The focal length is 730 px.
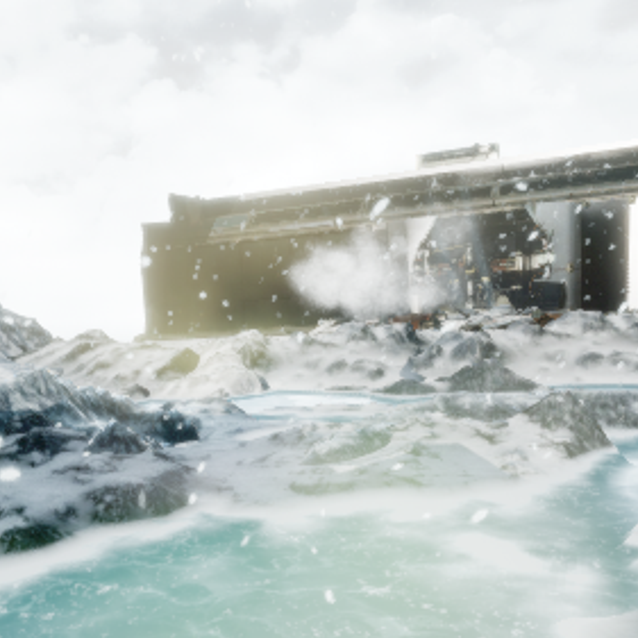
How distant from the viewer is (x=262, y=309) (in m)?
22.0

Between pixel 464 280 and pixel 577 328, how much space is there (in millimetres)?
11195

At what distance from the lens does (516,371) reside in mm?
14735

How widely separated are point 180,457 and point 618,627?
16.5 feet

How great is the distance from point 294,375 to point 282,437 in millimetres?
7156

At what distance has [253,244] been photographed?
22.0 m

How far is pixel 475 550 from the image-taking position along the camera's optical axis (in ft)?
17.0

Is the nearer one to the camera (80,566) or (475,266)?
(80,566)

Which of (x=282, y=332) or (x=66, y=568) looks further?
(x=282, y=332)

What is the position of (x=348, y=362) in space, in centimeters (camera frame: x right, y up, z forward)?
(56, -98, 1559)

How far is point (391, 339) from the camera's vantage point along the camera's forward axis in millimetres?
16691

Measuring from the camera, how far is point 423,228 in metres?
19.8

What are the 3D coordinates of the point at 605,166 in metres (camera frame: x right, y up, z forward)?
(7.11, 3.70, 19.94)

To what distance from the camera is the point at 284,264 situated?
21.7 meters

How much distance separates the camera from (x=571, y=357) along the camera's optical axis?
14.8 metres

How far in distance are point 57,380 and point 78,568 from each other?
4183 mm

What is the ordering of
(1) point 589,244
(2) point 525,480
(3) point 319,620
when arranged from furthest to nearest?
1. (1) point 589,244
2. (2) point 525,480
3. (3) point 319,620

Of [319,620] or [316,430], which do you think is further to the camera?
[316,430]

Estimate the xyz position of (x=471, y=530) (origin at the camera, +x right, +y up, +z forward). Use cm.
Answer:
(118, -169, 574)

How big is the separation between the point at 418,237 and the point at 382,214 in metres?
1.80

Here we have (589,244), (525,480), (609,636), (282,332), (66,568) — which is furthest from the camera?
(282,332)

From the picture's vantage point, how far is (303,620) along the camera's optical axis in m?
4.52

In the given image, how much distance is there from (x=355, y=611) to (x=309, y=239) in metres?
17.3
